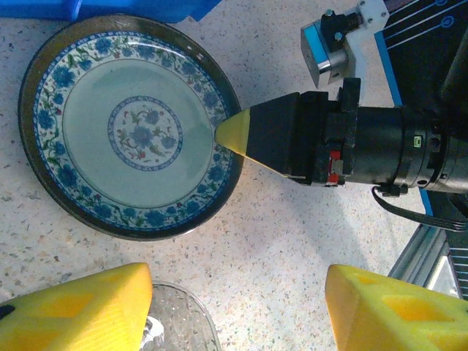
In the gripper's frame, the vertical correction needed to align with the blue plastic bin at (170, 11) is 8.6 cm up.
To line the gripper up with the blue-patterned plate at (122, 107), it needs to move 8.1 cm left.
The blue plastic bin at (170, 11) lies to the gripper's left.
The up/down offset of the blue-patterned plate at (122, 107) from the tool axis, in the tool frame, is 2.5 cm up.
